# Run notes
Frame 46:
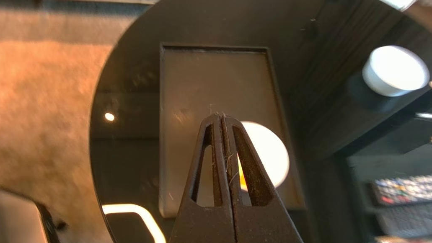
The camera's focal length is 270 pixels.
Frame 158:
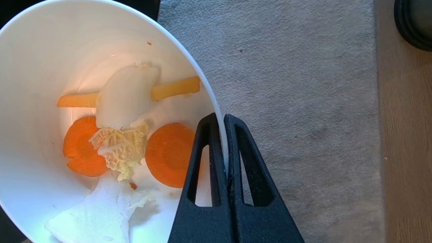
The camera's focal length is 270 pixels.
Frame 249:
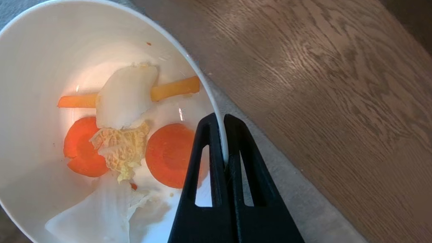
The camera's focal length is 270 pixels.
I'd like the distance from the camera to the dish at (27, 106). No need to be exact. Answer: approx. 139 millimetres
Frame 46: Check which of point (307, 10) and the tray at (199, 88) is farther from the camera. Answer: point (307, 10)
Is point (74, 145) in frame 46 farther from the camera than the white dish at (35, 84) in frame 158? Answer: yes
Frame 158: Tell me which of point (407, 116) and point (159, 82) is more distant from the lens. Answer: point (407, 116)
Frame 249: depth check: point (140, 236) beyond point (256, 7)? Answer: no
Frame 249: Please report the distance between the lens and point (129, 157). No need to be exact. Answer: approx. 148 millimetres
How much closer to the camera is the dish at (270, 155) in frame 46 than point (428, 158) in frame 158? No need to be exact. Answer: 290 millimetres
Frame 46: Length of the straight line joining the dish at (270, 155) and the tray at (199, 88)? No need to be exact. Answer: approx. 205 millimetres
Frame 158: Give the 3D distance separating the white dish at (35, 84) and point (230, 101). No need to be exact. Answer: approx. 626 millimetres
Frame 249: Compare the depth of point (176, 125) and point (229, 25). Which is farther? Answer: point (229, 25)
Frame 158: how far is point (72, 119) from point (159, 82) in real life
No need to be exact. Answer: approx. 60 millimetres
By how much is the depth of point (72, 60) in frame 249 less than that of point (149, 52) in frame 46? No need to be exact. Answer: 447 millimetres
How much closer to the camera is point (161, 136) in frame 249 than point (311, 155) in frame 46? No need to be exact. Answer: 372 millimetres
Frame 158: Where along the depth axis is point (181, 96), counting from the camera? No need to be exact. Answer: approx. 144 millimetres
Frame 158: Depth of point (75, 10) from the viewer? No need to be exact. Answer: approx. 110 millimetres
